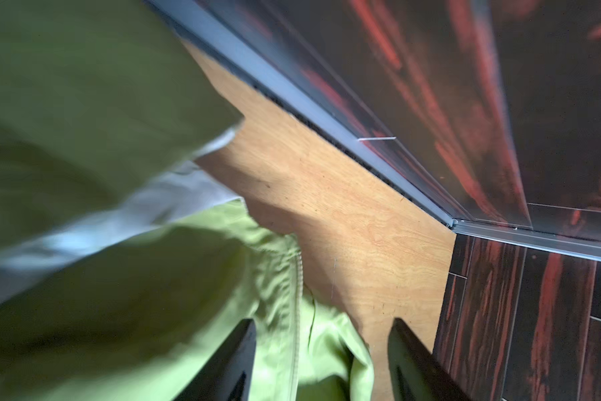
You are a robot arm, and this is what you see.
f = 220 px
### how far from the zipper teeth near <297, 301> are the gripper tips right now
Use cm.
7

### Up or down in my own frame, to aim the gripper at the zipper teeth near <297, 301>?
down

